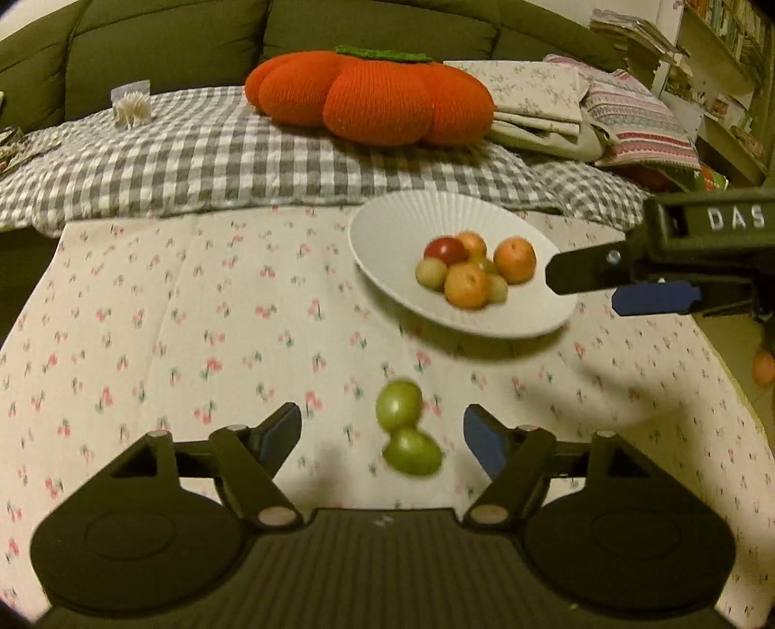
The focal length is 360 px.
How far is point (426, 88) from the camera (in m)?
0.364
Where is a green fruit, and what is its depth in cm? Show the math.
Pixel: (399, 402)
Opposite edges: (376, 405), (422, 405)
Span in the image = 422 - 376 = 46 px
Physical span ~ 2.8 cm
Distance from the camera = focal length * physical span / span in the image = 360 * 2.8 / 46 = 21.9 cm
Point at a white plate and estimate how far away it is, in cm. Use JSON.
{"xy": [391, 230], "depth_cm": 33.4}
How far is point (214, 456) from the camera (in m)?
0.084
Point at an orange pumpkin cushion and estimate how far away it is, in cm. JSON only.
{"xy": [380, 101], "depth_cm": 34.1}
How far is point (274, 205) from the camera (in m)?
0.366
